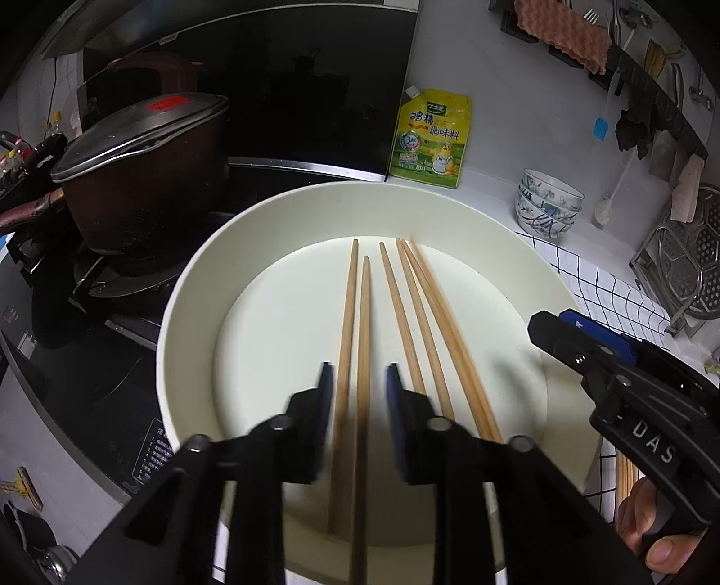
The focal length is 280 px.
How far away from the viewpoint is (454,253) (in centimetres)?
26.8

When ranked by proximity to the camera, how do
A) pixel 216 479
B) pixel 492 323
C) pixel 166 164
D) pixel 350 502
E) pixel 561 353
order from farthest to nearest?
pixel 492 323 > pixel 166 164 > pixel 350 502 > pixel 561 353 > pixel 216 479

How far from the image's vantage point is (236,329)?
18.7 centimetres

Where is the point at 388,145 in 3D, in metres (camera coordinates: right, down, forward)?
(0.046, -0.247, 0.383)

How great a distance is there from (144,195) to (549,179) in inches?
22.46

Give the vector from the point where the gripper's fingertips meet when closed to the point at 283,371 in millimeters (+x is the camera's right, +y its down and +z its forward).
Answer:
(-51, 11, 44)

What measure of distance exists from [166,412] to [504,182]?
22.58 inches

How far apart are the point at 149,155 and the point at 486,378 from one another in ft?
0.978

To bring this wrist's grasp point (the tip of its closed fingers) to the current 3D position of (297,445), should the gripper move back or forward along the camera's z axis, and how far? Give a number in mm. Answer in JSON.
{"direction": "back", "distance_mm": 54}

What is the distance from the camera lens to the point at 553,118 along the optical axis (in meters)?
0.322

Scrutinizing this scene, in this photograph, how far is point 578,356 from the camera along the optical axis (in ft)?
0.314

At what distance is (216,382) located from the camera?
6.25 inches

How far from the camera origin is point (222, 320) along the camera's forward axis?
187mm

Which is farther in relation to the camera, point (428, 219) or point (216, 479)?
point (428, 219)

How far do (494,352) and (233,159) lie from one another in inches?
20.59

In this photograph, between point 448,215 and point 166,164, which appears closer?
point 166,164

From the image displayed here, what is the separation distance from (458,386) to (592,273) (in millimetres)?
363

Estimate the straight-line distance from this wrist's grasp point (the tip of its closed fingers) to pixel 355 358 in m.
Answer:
0.058

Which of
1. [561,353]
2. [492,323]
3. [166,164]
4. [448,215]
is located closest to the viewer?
[561,353]

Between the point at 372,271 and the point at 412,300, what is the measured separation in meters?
0.045

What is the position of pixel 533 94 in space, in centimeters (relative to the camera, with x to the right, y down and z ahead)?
(30.4, -36.3, 30.6)

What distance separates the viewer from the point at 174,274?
0.646ft

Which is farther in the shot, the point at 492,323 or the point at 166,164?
the point at 492,323

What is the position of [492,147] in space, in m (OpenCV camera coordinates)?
(0.245, -0.284, 0.405)

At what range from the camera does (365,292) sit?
0.225 m

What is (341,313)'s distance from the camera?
0.692 feet

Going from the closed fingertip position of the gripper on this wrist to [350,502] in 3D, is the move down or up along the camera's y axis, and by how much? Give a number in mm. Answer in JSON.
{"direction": "down", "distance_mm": 78}
